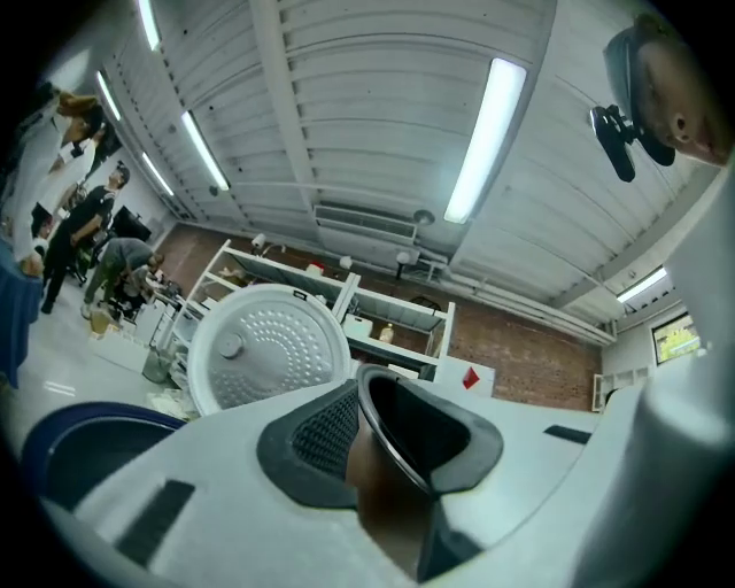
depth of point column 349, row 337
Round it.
roughly 5 feet

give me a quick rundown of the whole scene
it's a fisheye view inside a workshop-like room with a white ribbed ceiling, long lights and a brick wall. a gripper with dark pads is in front, with a round pale disc covered in dimples or holes just beyond it and white shelves behind. several people are on the left, and part of a face shows at the upper right.

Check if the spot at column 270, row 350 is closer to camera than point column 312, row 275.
yes

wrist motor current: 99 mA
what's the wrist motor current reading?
99 mA

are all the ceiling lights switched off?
no, they're on

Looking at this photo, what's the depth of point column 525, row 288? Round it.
roughly 7 feet

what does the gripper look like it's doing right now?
gripping a curved, shiny-rimmed object

